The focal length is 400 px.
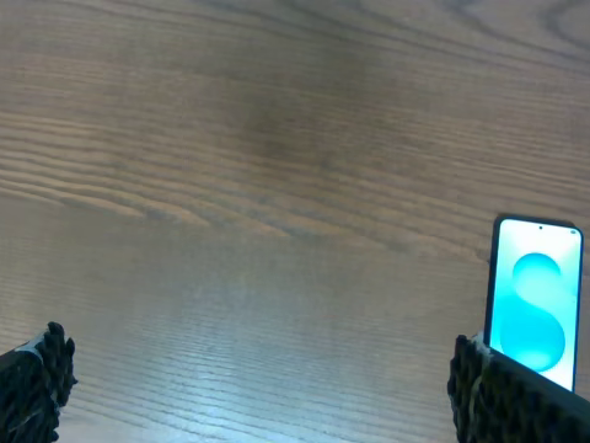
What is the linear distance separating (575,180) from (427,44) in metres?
0.187

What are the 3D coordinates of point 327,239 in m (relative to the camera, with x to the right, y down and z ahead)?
(0.028, 0.016, 0.364)

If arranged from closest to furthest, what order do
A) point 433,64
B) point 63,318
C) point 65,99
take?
point 63,318, point 65,99, point 433,64

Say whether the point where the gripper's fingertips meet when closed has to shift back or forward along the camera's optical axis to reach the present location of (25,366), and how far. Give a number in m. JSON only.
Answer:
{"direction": "back", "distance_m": 0.021}

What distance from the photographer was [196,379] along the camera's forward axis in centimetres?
34.0

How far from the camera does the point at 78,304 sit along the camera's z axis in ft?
1.117

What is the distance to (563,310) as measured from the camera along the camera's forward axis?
0.361m

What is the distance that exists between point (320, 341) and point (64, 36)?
378mm

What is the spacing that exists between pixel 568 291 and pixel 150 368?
37.0 cm

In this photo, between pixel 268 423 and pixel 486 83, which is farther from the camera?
pixel 486 83

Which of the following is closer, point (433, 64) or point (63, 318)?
point (63, 318)

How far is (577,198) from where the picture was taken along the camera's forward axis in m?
0.385

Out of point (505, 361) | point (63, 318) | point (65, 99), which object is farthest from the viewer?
point (65, 99)

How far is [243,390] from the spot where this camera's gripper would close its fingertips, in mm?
274

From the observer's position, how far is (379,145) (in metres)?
0.378

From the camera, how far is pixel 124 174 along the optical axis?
1.175 feet

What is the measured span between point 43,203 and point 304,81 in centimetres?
26.8

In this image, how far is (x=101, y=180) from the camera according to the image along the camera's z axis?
1.168 ft

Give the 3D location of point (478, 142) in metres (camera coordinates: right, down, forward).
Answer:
(0.170, -0.074, 0.385)

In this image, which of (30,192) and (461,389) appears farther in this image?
(30,192)

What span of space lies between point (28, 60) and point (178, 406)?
0.354 metres

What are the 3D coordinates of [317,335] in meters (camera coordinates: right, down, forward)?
(0.019, 0.100, 0.352)

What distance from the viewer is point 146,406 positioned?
0.334 metres

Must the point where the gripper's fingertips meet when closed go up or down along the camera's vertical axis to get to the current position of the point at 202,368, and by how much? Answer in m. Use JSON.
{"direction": "down", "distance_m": 0.094}

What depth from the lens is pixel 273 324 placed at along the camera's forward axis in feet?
1.151

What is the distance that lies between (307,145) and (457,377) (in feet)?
0.984

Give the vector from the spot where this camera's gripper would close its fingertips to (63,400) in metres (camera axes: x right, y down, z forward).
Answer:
(-0.046, 0.008, -0.006)
